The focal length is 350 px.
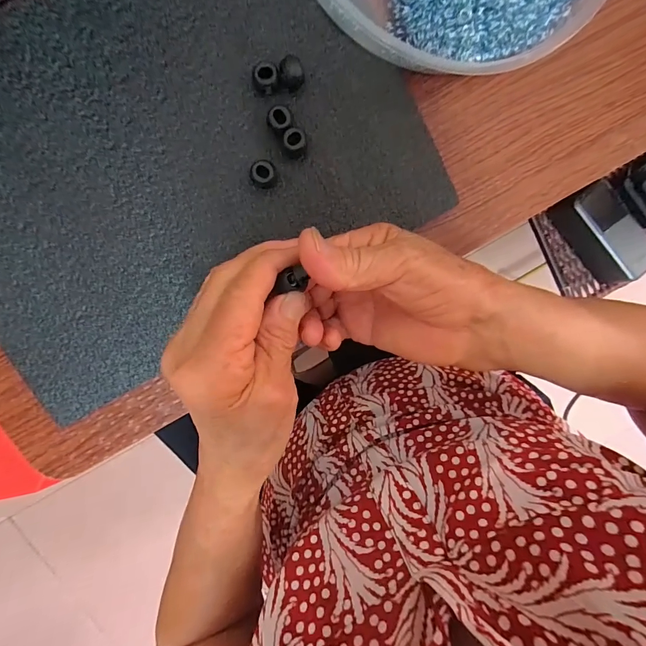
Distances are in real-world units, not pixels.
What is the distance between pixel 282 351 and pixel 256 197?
0.126m

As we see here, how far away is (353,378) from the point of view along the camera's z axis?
356 millimetres

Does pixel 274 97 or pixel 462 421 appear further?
pixel 462 421

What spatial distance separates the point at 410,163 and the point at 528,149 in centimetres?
9.4

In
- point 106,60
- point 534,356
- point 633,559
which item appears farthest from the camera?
point 106,60

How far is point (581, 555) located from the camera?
0.164m

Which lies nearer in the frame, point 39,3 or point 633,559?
point 633,559

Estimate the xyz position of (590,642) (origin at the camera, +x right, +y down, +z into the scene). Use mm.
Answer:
(104, 125, 139)

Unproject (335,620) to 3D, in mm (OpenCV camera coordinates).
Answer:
(7, 163, 193)

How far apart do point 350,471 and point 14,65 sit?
1.198 ft

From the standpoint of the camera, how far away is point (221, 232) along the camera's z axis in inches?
9.61

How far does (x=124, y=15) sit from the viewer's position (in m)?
0.222

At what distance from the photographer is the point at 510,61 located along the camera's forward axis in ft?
0.723

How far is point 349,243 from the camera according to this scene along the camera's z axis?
0.648ft

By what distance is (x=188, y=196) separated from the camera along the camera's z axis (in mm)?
240

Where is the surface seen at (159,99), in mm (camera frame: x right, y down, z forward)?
(-110, -150, 231)

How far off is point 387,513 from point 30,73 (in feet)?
1.209

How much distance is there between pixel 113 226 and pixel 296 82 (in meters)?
0.157

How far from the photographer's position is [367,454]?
0.915 ft

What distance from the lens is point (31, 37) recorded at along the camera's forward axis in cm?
22.0

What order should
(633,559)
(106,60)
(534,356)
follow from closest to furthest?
1. (633,559)
2. (534,356)
3. (106,60)

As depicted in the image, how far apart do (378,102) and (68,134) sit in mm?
209
